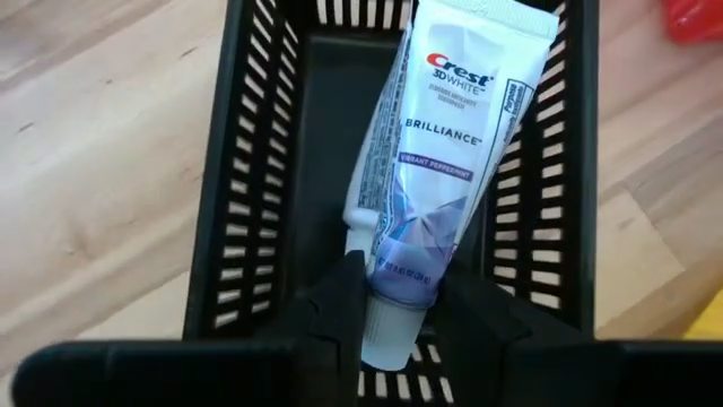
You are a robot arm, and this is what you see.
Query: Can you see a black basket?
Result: yes
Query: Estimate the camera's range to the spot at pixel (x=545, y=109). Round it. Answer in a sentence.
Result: It's 0.12 meters away.
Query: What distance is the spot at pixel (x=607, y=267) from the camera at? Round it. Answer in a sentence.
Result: It's roughly 0.15 meters from the lens.
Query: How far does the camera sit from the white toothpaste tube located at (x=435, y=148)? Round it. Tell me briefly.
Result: Somewhere near 0.08 meters.
